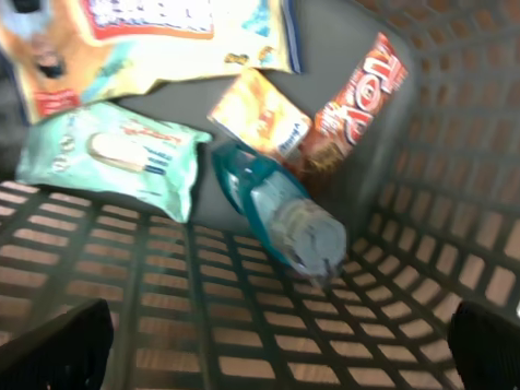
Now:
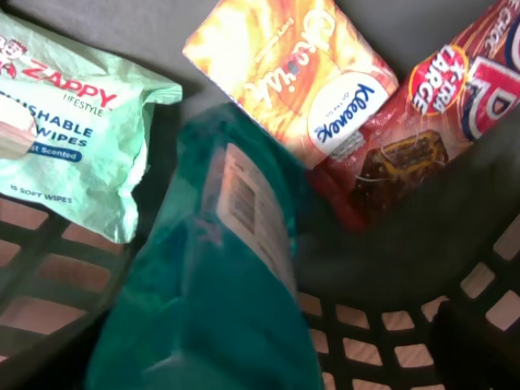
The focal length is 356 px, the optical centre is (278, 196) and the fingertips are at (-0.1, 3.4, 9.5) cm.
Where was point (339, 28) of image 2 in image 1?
[281, 100]
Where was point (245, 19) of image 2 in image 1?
[240, 98]
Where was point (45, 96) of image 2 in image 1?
[151, 141]
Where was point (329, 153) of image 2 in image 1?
[286, 158]
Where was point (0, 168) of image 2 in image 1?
[130, 178]
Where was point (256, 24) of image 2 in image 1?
[246, 101]
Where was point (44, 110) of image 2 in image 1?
[150, 148]
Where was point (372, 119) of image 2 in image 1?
[303, 141]
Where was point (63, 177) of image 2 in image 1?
[158, 183]
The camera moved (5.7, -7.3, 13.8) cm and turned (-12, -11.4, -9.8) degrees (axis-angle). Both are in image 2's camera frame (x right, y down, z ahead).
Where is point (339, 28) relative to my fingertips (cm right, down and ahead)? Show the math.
Match in image 1: (281, 100)
Lens distortion: small
Without the rotation = (281, 100) rotated by (12, 11.4, 9.8) degrees = (381, 19)
Shift in x = 381 - 339 = 42 px
Pixels from centre = 381 - 278 = 103 px
Depth = (focal length · move right - pixels from centre · move ahead) / shift = (356 · 5.7 - 103 · 13.8) / 42 = (2029.2 - 1421.4) / 42 = 607.8 / 42 = 14.5 cm
Right of the camera = (x - centre x) · depth / focal length = (339 - 278) · 14.5 / 356 = 2.5 cm
Down from the camera = (y - centre y) · depth / focal length = (28 - 196) · 14.5 / 356 = -6.8 cm
Offset = (right, down, depth) - fingertips = (2.5, -6.8, 14.5) - (-0.1, 3.4, 9.5) = (2.6, -10.2, 5.0) cm
Between the fingers? no
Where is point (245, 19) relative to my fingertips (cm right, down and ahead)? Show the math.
Match in image 1: (240, 98)
Lens distortion: small
Without the rotation = (240, 98) rotated by (12, 11.4, 9.8) degrees = (336, 12)
Shift in x = 336 - 245 = 91 px
Pixels from centre = 336 - 278 = 58 px
Depth = (focal length · move right - pixels from centre · move ahead) / shift = (356 · 5.7 - 58 · 13.8) / 91 = (2029.2 - 800.4) / 91 = 1228.8 / 91 = 13.5 cm
Right of the camera = (x - centre x) · depth / focal length = (245 - 278) · 13.5 / 356 = -1.3 cm
Down from the camera = (y - centre y) · depth / focal length = (19 - 196) · 13.5 / 356 = -6.7 cm
Offset = (right, down, depth) - fingertips = (-1.3, -6.7, 13.5) - (-0.1, 3.4, 9.5) = (-1.2, -10.1, 4.0) cm
Between the fingers? no
